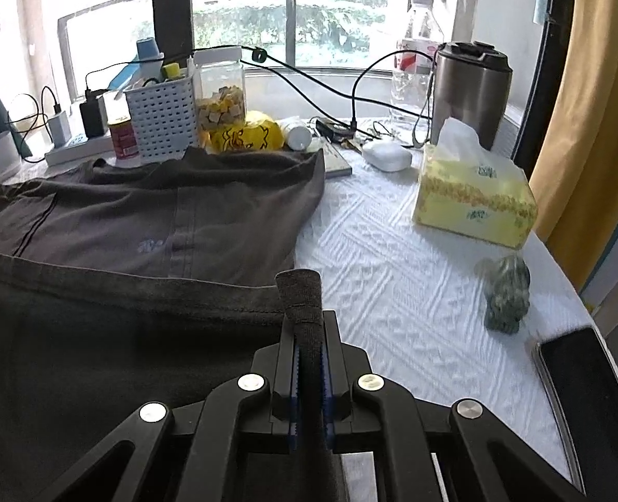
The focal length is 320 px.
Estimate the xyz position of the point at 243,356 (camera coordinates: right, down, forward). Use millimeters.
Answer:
(-31, 51, 145)

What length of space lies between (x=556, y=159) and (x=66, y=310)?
598mm

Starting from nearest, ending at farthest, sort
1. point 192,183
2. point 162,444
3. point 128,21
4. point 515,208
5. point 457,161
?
1. point 162,444
2. point 515,208
3. point 457,161
4. point 192,183
5. point 128,21

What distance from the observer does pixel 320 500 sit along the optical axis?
0.12 metres

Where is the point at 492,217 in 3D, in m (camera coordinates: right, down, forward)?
(0.166, -0.028, 0.255)

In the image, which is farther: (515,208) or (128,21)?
(128,21)

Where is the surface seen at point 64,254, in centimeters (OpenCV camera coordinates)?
(-25.6, 0.7, 26.4)

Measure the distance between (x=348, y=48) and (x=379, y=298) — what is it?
81.61 inches

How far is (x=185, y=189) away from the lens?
32.8 centimetres

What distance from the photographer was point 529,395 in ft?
0.55

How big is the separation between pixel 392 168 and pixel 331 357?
32.0cm

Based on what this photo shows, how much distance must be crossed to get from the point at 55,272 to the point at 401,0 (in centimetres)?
225.7

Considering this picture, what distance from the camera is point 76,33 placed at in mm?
1263

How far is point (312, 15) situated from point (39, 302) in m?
2.06

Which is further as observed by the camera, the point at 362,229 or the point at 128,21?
the point at 128,21

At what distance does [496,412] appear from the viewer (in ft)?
0.53

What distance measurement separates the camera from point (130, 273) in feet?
0.81

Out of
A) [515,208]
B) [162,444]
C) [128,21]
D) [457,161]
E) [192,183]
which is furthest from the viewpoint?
[128,21]

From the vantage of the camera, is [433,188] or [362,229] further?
[362,229]

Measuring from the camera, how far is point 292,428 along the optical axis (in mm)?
63

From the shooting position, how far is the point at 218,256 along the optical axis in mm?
258

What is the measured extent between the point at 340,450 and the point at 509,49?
7.762 ft

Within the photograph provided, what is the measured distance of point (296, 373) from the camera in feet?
0.26
